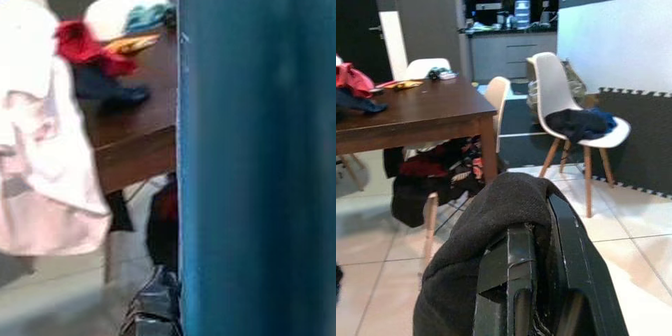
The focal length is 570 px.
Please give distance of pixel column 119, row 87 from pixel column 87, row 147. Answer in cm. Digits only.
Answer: 14.7
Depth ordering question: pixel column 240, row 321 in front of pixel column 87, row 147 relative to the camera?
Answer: Yes.
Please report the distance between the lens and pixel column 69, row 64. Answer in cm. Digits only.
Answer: 76.8
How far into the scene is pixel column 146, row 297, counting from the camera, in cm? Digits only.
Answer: 9.7
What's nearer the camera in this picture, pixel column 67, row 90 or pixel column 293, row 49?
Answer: pixel column 293, row 49
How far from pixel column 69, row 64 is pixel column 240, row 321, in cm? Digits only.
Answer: 74.4
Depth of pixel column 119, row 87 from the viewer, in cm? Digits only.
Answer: 82.2
